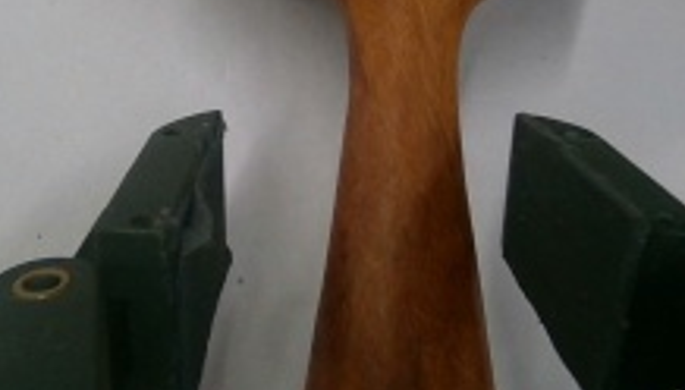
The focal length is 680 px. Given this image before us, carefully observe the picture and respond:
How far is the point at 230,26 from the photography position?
0.134 meters

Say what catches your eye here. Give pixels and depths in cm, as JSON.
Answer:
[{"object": "handle", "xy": [403, 253], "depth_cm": 9.7}]

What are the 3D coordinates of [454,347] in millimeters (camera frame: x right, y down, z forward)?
(15, 21, 96)

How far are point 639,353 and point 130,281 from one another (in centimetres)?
5.4

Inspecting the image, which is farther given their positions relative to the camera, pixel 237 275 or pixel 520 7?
pixel 520 7

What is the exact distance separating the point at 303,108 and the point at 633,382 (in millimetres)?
76

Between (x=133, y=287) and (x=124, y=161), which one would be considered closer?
(x=133, y=287)

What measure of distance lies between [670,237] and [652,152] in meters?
0.076

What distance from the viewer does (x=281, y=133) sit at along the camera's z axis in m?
0.127

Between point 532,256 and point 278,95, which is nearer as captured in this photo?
point 532,256

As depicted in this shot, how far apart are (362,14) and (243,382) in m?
0.062

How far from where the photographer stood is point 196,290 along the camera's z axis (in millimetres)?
79

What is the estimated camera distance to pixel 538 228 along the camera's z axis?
9.3 centimetres

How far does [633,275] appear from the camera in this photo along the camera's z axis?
0.072 m

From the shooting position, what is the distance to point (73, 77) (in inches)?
4.92

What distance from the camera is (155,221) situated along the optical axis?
0.227ft

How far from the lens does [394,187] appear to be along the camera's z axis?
0.100 m

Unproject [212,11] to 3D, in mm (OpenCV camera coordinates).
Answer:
(-27, -37, 135)
